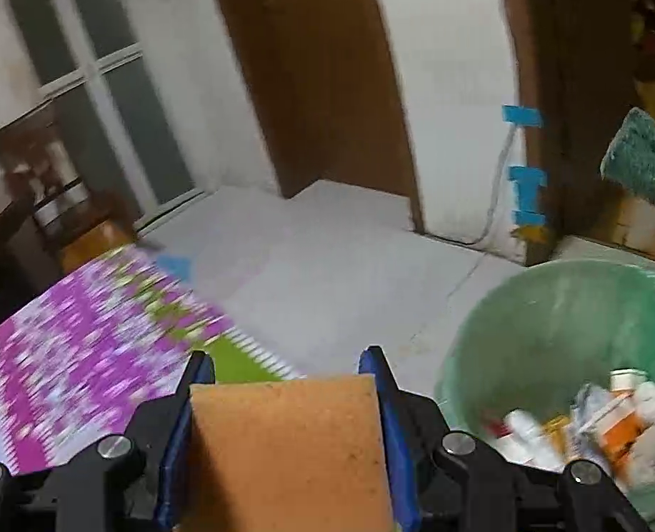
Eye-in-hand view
Give me the range from the camera to the point at column 97, row 406.
(a) 34.2 cm (b) 16.0 cm
(a) 34.2 cm
If I'm looking through this camera, how far away is the green bin at column 536, row 314?
(a) 66.8 cm (b) 117.3 cm (c) 21.7 cm (d) 38.1 cm
(d) 38.1 cm
What's the camera depth reading for the point at column 228, row 303?
(a) 95.7 cm (b) 166.8 cm
(b) 166.8 cm
The point at column 427, row 458 is how far from the camera?
(a) 4.9 cm (b) 7.6 cm (c) 11.9 cm (d) 18.6 cm
(b) 7.6 cm
Estimate how far from the lens the point at column 30, row 401 is.
(a) 74.5 cm (b) 36.3 cm (c) 152.5 cm (d) 312.6 cm
(b) 36.3 cm
